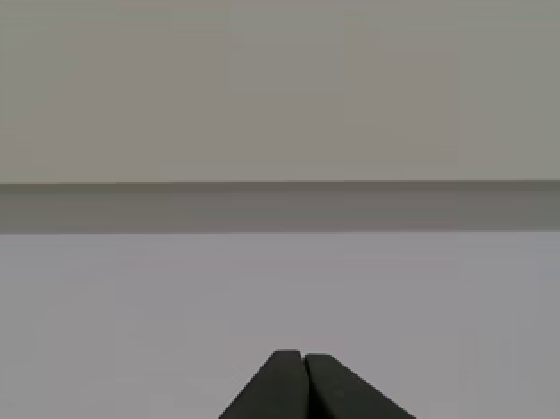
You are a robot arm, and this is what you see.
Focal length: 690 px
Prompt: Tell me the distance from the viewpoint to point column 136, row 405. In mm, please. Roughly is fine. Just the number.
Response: 541

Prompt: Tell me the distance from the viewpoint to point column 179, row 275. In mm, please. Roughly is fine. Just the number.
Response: 517

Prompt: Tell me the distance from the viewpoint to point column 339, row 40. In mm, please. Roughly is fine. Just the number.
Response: 433

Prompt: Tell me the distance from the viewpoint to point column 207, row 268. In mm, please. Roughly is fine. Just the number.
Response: 517

